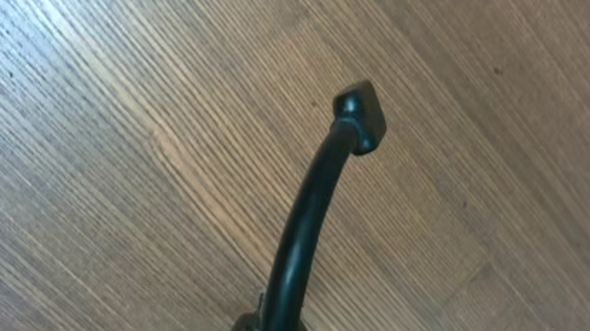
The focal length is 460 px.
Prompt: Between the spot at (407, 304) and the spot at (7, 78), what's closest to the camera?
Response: The spot at (7, 78)

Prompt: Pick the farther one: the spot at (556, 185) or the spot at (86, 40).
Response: The spot at (556, 185)

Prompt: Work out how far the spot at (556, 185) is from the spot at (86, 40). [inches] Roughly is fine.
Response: 10 inches

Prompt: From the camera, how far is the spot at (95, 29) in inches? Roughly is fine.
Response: 8 inches

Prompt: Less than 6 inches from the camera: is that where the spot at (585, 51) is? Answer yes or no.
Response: No

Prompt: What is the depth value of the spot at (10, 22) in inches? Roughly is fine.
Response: 7 inches

